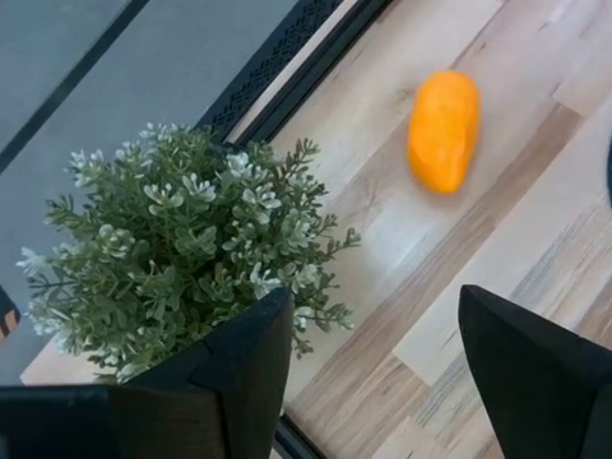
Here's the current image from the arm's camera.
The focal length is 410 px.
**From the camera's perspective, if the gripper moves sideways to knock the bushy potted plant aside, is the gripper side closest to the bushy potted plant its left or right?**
left

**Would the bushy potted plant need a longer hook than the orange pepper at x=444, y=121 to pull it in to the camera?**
no

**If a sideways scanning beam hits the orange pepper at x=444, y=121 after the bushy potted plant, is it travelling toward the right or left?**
right

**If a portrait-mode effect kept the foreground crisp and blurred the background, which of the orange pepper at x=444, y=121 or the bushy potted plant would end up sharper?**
the bushy potted plant

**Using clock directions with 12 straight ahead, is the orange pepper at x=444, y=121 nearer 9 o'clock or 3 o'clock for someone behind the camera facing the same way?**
3 o'clock

